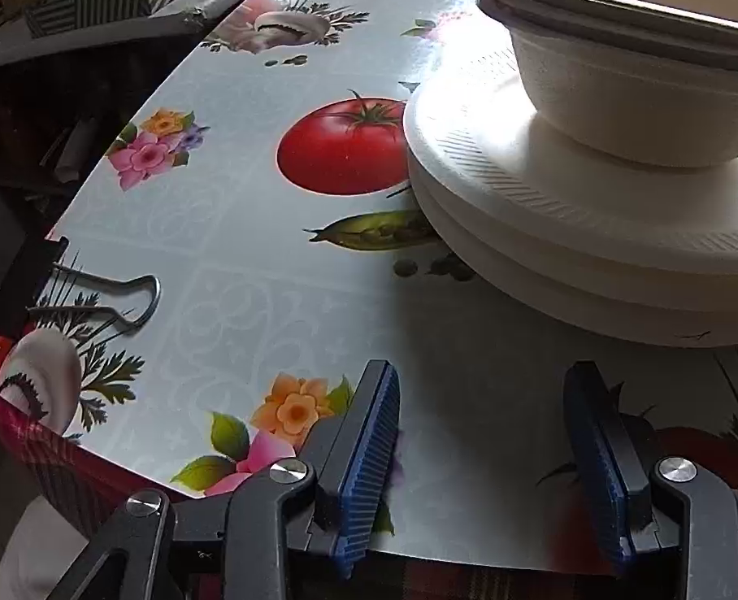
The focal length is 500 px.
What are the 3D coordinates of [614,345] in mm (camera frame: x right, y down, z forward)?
(69, 14, 130)

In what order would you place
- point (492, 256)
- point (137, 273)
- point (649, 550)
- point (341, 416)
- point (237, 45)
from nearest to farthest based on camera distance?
point (649, 550)
point (341, 416)
point (492, 256)
point (137, 273)
point (237, 45)

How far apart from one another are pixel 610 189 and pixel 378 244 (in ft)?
0.255

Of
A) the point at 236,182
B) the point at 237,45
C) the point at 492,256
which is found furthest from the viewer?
the point at 237,45

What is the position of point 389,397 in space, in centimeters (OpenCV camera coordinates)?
(0.4, 2.4, 11.9)

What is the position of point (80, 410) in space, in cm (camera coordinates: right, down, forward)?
(-9.7, 3.8, 14.3)

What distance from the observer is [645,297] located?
107 millimetres

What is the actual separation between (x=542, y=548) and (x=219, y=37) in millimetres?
307

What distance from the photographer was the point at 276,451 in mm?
129

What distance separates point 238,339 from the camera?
152 mm

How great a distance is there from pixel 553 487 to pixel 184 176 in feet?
0.611

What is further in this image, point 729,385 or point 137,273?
point 137,273

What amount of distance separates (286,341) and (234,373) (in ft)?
0.061

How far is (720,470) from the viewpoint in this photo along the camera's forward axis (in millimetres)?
102

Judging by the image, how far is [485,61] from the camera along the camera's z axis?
0.195 metres

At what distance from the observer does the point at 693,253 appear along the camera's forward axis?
98mm

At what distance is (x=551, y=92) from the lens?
13.8 centimetres

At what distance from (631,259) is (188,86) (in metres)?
0.245

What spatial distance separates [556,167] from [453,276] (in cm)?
4.8

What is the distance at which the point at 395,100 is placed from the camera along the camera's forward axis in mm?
219

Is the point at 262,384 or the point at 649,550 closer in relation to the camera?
the point at 649,550

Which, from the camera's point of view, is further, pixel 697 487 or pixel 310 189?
pixel 310 189

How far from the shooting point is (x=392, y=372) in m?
0.123
